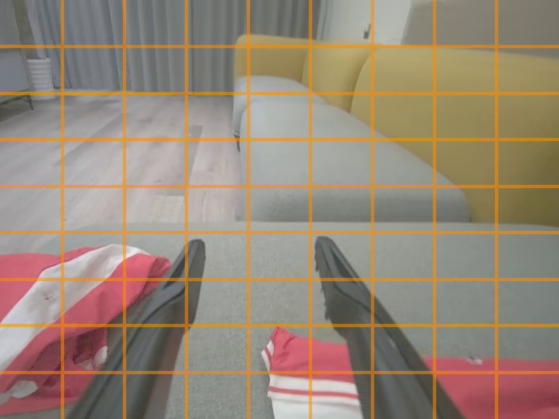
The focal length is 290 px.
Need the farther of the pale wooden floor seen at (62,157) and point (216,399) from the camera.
pale wooden floor seen at (62,157)
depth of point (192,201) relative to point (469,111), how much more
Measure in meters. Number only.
0.40
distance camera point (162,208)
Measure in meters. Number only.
1.19
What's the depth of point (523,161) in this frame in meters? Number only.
0.71
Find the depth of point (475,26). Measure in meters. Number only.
1.25
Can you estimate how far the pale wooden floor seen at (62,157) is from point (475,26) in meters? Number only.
2.13
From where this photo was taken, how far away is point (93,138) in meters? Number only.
1.83
